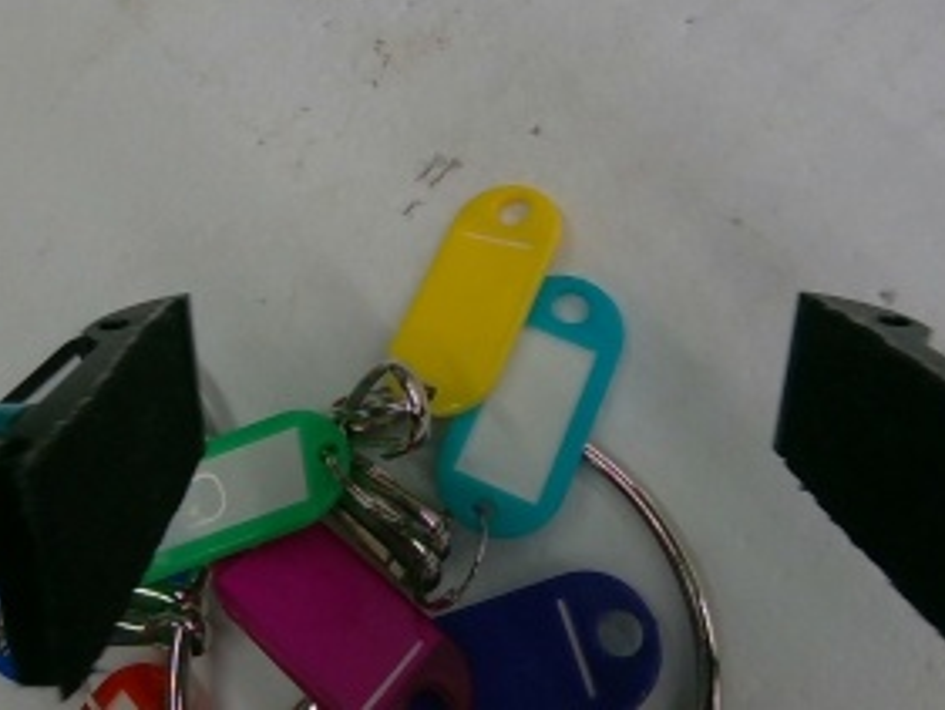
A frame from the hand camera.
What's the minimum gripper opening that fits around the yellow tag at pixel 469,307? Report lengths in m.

0.020 m

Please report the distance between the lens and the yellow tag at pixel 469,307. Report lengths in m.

0.129 m

